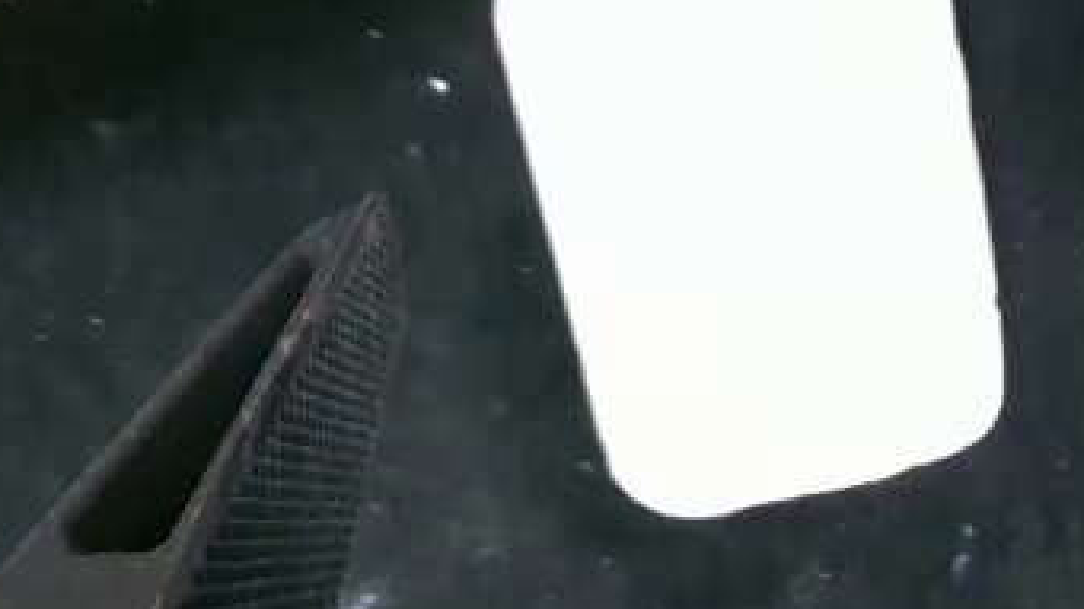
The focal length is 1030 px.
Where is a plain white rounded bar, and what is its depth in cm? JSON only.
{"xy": [750, 189], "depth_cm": 14.0}
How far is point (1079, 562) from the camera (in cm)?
17.9
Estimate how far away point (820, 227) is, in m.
0.14
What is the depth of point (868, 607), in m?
0.18
